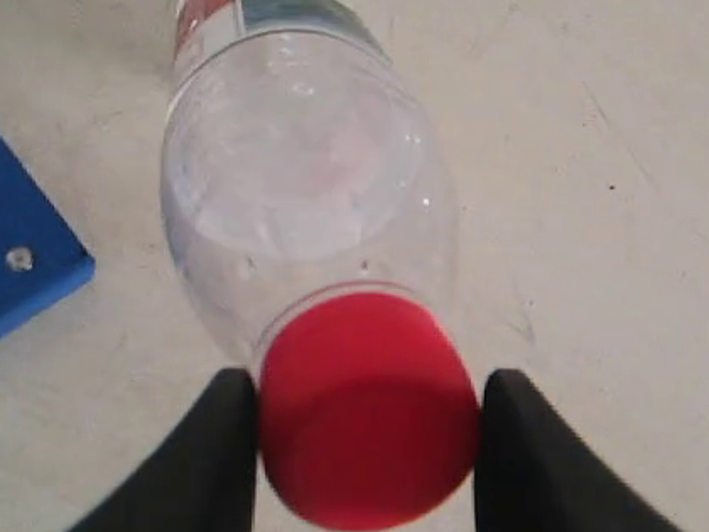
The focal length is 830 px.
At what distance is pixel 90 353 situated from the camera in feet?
0.912

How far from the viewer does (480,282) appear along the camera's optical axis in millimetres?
325

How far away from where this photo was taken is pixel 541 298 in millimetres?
330

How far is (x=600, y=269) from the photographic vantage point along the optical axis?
1.122 ft

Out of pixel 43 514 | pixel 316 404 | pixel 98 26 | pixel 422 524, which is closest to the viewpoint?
pixel 422 524

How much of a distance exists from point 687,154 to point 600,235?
67 millimetres

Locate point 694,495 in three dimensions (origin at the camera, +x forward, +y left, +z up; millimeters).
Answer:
(322, -129, -87)

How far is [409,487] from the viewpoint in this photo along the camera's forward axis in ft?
0.283

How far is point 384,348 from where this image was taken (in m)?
0.108

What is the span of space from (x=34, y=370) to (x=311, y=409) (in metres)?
0.195

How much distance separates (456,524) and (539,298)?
10.17 inches

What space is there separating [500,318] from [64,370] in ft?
0.517

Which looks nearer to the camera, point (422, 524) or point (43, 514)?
point (422, 524)

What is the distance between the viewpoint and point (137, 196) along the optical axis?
0.979 ft

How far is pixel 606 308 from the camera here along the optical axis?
33.7cm

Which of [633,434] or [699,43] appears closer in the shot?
[633,434]

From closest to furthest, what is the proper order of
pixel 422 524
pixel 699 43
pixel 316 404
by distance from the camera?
pixel 422 524 → pixel 316 404 → pixel 699 43

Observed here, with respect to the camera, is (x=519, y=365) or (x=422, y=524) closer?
(x=422, y=524)

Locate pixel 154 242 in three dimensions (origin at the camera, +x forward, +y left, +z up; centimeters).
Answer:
(29.5, 7.0, 0.8)

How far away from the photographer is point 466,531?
3.08 inches

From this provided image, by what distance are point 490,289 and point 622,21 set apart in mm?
159

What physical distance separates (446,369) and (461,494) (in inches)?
1.04

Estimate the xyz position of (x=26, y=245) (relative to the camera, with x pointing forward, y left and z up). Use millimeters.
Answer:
(261, 101, 7)
